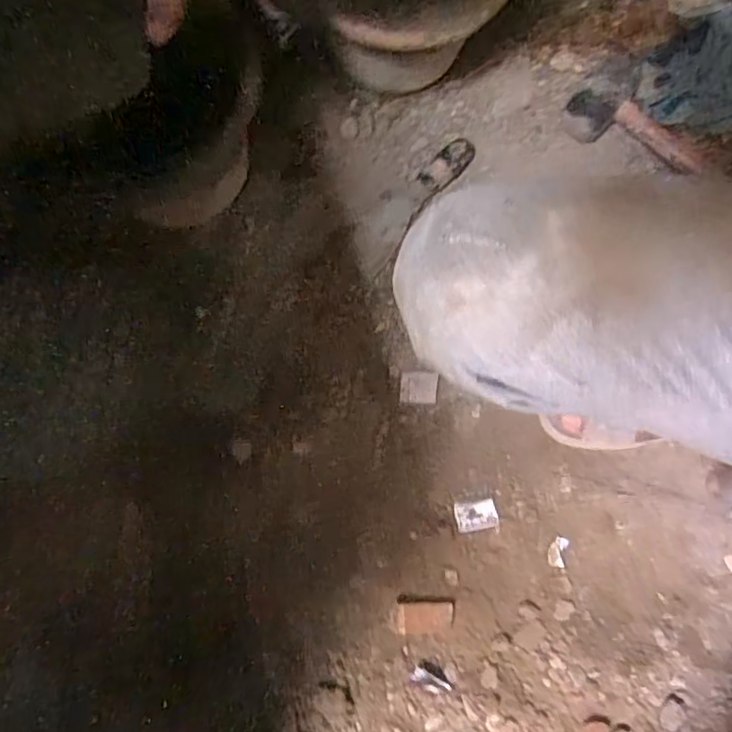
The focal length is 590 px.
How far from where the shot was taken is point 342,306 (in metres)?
0.69

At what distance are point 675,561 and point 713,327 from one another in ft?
1.21

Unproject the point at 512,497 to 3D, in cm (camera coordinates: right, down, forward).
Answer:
(15.3, 13.8, 60.5)

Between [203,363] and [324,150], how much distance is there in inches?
11.75

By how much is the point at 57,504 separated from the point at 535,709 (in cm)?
51.3

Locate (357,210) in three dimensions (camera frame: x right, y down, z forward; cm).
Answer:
(-1.0, -18.8, 72.4)

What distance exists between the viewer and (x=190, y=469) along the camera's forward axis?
0.62m

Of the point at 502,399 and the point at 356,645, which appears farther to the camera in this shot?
the point at 356,645

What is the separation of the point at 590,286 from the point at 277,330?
1.427 feet

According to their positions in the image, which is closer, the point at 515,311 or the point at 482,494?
the point at 515,311

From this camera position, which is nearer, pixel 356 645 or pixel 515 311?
pixel 515 311

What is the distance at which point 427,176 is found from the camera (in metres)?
0.70

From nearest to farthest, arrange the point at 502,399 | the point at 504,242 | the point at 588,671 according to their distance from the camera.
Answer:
the point at 504,242 < the point at 502,399 < the point at 588,671

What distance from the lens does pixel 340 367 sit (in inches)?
26.07

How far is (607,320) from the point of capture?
30.7cm

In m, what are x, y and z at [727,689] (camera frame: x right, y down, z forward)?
(0.354, 0.317, 0.551)

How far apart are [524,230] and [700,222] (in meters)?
0.12

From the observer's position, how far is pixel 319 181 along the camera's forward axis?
2.375 feet

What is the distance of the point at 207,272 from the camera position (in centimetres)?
69.0

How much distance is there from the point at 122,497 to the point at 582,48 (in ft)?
2.54

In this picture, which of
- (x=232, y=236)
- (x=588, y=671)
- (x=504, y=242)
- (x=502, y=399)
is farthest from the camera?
(x=232, y=236)

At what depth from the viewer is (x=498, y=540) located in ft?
1.96

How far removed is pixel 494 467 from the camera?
61.4cm
